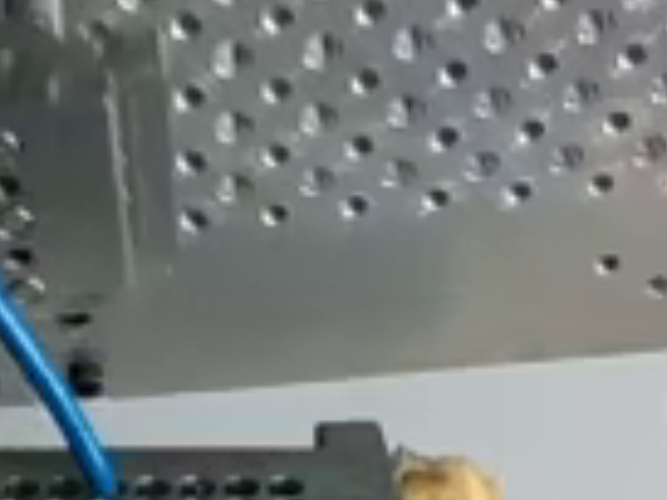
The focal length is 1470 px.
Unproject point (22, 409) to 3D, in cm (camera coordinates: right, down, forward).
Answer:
(-8.7, 4.5, 40.6)

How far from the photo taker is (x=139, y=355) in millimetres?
395

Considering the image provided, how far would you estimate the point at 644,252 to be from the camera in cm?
39.7

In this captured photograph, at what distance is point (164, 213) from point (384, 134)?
56mm

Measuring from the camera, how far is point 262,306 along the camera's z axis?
1.275 feet

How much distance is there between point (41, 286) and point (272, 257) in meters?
0.059

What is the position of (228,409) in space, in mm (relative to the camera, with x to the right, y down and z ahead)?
(-30, 46, 428)

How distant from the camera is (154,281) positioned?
1.234 ft

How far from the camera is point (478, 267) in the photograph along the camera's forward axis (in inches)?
15.38

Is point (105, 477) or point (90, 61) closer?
point (105, 477)

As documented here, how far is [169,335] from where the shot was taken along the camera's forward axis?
0.391 meters

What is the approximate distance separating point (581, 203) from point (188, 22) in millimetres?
115

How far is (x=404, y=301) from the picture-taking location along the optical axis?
0.396 metres

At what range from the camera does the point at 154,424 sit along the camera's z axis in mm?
422

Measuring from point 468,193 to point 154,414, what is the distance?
0.115 meters

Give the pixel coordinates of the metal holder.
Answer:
(41, 169)

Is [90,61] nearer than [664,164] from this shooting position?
Yes
